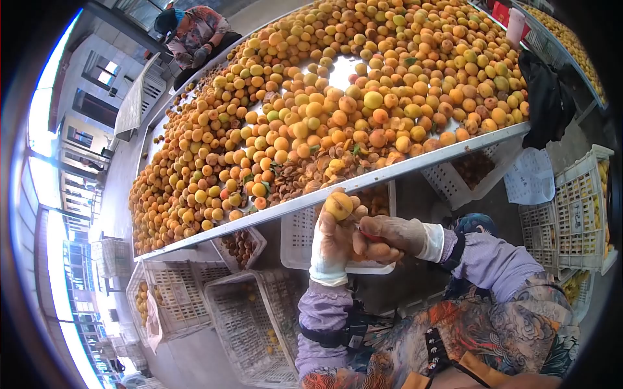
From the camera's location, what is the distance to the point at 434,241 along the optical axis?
0.28 meters

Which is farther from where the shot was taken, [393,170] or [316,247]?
[393,170]

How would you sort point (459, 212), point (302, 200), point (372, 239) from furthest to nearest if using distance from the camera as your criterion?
point (459, 212) > point (302, 200) > point (372, 239)

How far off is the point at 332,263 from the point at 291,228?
1.249ft

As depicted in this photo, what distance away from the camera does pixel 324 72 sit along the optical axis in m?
0.55

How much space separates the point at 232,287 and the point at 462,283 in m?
0.95

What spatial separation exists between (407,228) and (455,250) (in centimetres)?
9.9

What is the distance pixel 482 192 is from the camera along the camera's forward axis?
457 millimetres

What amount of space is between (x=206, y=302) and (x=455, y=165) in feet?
4.05

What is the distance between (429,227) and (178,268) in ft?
3.20

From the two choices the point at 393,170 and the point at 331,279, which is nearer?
the point at 331,279

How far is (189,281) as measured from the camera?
2.324ft

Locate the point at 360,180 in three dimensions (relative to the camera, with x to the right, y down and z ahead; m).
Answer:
(0.082, -0.038, 0.400)

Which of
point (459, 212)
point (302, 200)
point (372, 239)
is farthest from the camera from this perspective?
point (459, 212)

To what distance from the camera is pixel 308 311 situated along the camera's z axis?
313 millimetres

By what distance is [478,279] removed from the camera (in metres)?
0.24

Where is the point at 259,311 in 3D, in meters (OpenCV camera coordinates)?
(-0.326, 0.603, 0.911)

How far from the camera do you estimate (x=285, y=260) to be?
0.62 meters

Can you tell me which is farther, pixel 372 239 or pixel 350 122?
pixel 350 122

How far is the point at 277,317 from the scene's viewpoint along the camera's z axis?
2.079 feet

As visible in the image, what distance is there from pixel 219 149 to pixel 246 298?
29.15 inches

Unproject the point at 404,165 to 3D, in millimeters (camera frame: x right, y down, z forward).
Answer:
(173, -68, 377)

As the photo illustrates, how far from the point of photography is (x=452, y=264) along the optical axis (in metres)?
0.28
